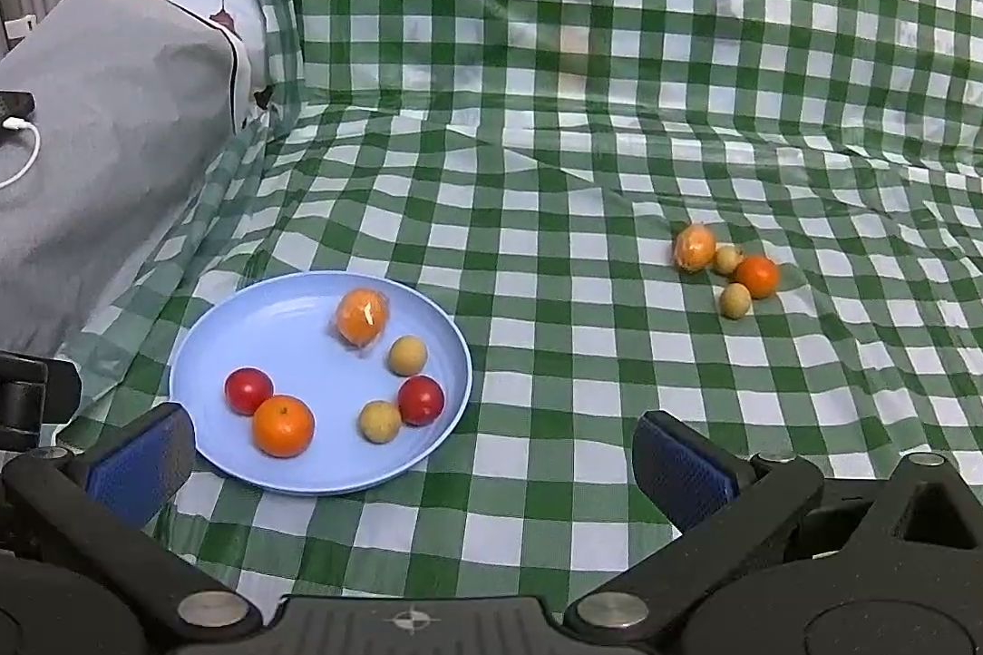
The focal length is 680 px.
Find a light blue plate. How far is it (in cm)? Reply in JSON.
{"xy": [276, 327], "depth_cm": 49.2}
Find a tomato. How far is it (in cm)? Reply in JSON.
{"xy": [246, 388], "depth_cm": 41.9}
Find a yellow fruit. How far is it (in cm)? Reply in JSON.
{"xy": [407, 359], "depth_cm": 45.5}
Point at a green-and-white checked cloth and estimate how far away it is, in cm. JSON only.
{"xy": [579, 7], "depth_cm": 72.5}
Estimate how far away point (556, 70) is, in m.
0.764
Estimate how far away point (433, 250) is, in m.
0.581
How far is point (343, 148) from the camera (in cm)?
70.1
